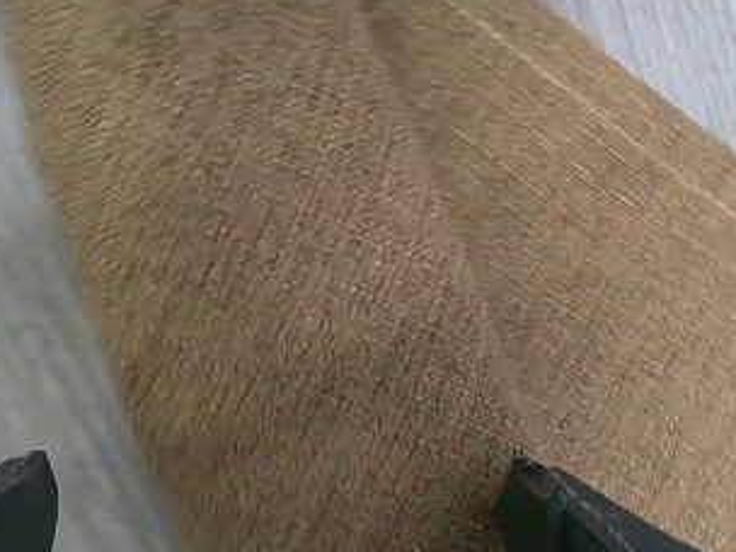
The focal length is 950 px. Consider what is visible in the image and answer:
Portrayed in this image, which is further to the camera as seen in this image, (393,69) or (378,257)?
(393,69)

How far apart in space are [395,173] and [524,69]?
4.3cm

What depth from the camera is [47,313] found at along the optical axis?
16.0cm

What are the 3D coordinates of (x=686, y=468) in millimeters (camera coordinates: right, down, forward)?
(66, 40, 198)

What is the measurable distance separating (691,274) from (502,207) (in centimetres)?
4.4

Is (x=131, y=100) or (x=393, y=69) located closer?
(x=131, y=100)

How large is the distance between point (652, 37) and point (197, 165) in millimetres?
97

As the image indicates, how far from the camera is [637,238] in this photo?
0.623 ft

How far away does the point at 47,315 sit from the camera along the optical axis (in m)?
0.160

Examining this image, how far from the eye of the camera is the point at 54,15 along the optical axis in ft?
0.454

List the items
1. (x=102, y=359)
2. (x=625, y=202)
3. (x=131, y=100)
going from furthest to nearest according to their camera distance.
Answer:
(x=625, y=202)
(x=102, y=359)
(x=131, y=100)

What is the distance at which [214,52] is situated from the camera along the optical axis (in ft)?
0.465

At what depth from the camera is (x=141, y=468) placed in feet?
0.549

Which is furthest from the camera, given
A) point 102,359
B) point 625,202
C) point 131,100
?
point 625,202

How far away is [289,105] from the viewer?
144 millimetres

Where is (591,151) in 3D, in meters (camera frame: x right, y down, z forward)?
(0.042, -0.023, 0.185)

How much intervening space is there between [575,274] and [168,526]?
3.57 inches

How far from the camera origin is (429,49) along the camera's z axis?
172 mm

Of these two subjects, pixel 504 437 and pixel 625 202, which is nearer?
pixel 504 437

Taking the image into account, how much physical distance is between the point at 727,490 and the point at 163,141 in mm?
138

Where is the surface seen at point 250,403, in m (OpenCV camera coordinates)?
(-0.018, 0.019, 0.141)

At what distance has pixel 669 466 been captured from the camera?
19.6cm

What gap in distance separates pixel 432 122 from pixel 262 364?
0.058m
